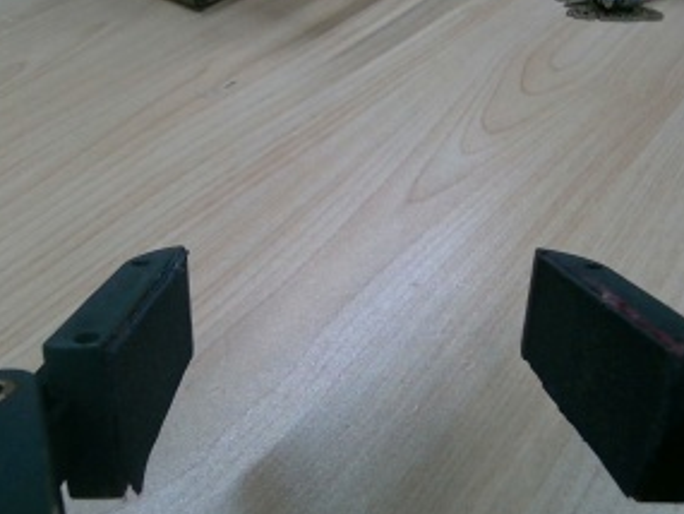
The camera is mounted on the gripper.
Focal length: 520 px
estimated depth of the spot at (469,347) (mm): 135
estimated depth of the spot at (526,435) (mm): 120
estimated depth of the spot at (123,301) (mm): 75
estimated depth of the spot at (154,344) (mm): 79
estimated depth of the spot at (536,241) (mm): 156
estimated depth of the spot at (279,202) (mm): 174
